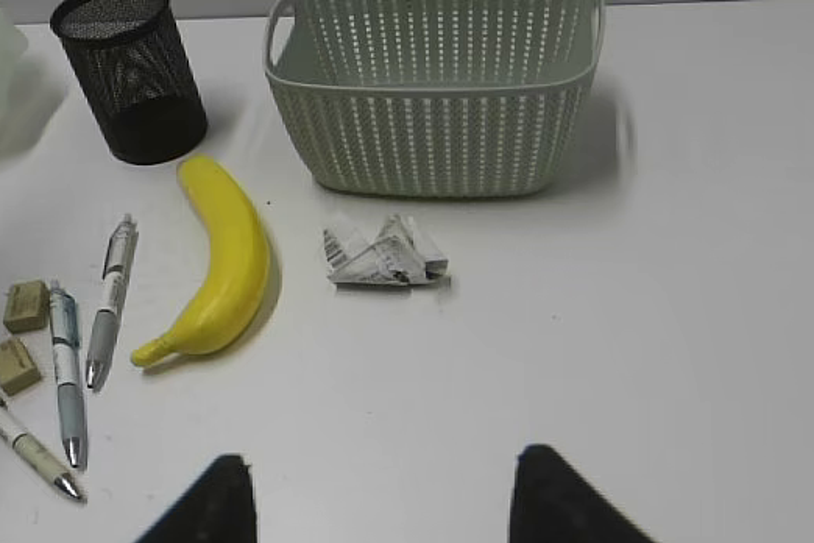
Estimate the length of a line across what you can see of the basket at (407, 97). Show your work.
True size ≈ 18.6 cm
Edge pixels: (275, 99), (585, 99)
Size in pixels = 585 - 275 = 310 px
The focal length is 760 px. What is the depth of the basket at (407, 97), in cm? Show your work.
Distance from the camera = focal length × true size / size in pixels = 760 × 18.6 / 310 = 45.6 cm
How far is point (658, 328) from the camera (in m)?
0.43
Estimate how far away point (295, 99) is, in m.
0.46
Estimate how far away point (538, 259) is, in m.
0.47
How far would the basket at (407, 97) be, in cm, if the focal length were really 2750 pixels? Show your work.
Distance from the camera = focal length × true size / size in pixels = 2750 × 18.6 / 310 = 165.0 cm
